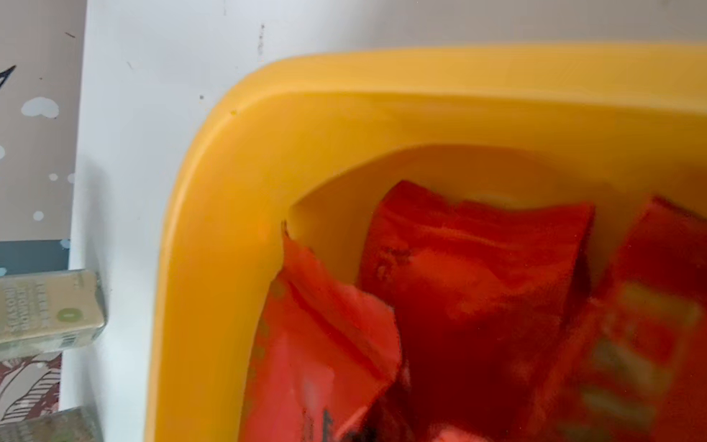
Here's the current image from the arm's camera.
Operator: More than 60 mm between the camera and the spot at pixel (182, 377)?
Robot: yes
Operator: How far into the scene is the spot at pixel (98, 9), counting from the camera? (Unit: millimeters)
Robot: roughly 332 mm
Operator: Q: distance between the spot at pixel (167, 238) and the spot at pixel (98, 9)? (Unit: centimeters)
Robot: roughly 29.3 cm
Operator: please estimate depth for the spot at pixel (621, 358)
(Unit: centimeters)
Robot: roughly 7.6 cm
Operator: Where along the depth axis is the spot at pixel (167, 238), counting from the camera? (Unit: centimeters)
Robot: roughly 11.5 cm
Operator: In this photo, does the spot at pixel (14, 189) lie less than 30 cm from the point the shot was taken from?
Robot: no
